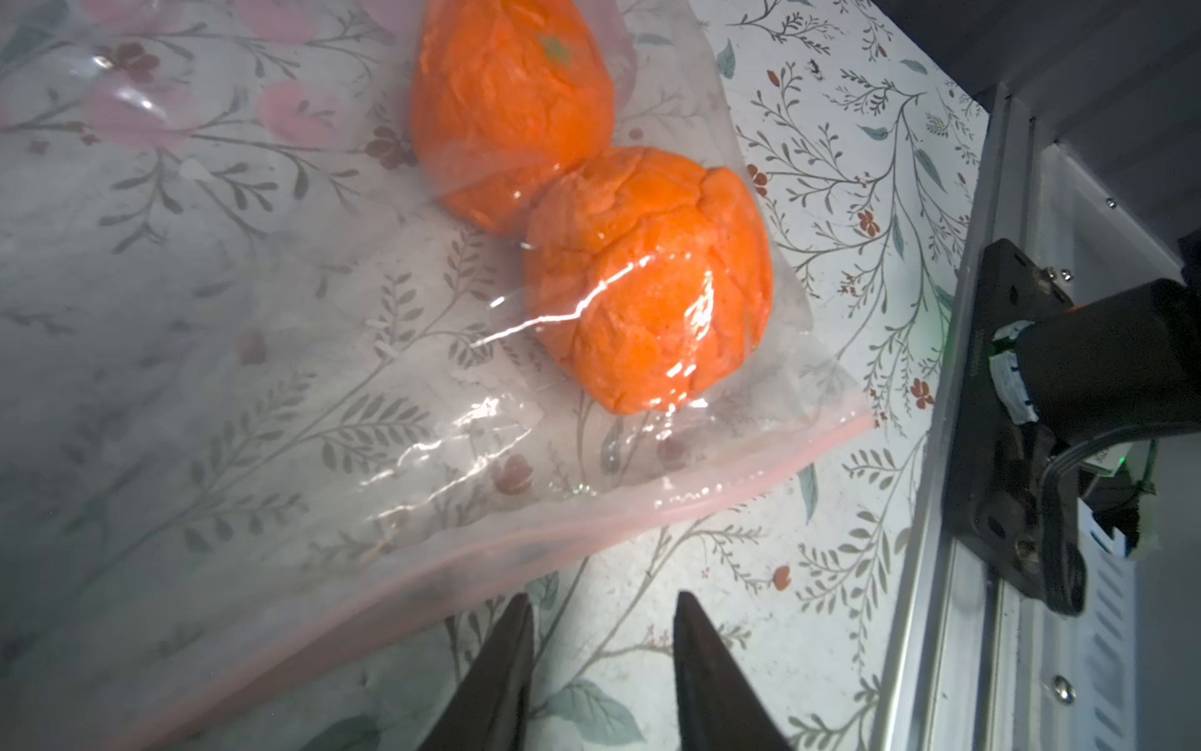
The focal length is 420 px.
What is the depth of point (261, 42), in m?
0.14
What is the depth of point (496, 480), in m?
0.13
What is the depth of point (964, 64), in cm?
38.0
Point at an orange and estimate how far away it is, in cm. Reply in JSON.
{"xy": [648, 256], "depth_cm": 10.8}
